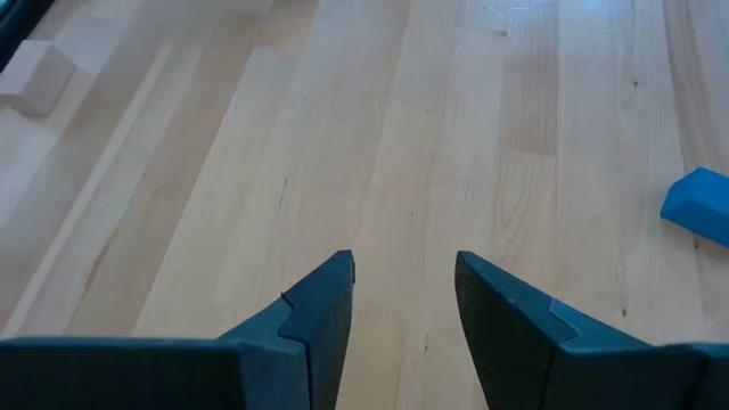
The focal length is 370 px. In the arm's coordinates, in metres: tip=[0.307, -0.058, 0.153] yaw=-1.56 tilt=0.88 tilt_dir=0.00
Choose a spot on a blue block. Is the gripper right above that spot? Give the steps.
Blue block: at (697, 199)
Where the gripper would land: (382, 357)
Offset right in the picture ≈ 0.212 m
Offset up in the picture ≈ 0.090 m
Picture right, in the arm's axes = (cos(yaw), sin(yaw)) = (cos(-1.56), sin(-1.56)) = (0.011, -1.000)
Picture up, in the arm's axes = (-sin(yaw), cos(yaw)) = (1.000, 0.011)
Move = offset right · picture right + offset up · picture up = 0.212 · (0.011, -1.000) + 0.090 · (1.000, 0.011) = (0.092, -0.211) m
Target = tip + move = (0.307, -0.058) + (0.092, -0.211) = (0.399, -0.269) m
Distance to move = √(0.092² + (-0.211)²) = 0.230 m
Lined up (within 0.02 m)? 0.230 ≥ 0.02, so no
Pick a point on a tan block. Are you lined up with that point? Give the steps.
Tan block: at (39, 70)
Where the gripper would land: (382, 357)
Offset right in the picture ≈ -0.303 m
Offset up in the picture ≈ 0.235 m
Picture right, in the arm's axes = (cos(yaw), sin(yaw)) = (cos(-1.56), sin(-1.56)) = (0.011, -1.000)
Picture up, in the arm's axes = (-sin(yaw), cos(yaw)) = (1.000, 0.011)
Move = offset right · picture right + offset up · picture up = -0.303 · (0.011, -1.000) + 0.235 · (1.000, 0.011) = (0.232, 0.306) m
Target = tip + move = (0.307, -0.058) + (0.232, 0.306) = (0.539, 0.248) m
Distance to move = √(0.232² + 0.306²) = 0.384 m
Lined up (within 0.02 m)? 0.384 ≥ 0.02, so no
